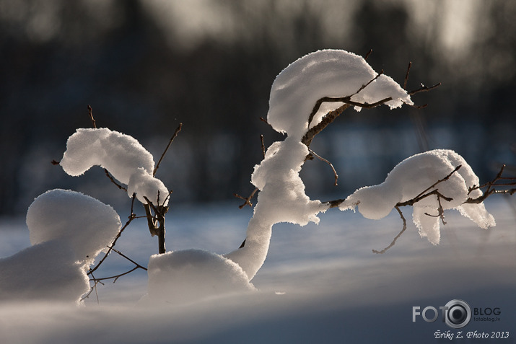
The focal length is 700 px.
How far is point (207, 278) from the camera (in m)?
1.03
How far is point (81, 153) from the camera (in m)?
1.19
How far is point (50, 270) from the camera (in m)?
1.08
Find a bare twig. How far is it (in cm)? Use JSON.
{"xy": [116, 238], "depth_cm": 115.2}
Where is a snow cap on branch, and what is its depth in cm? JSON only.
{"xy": [416, 184], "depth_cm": 112.4}
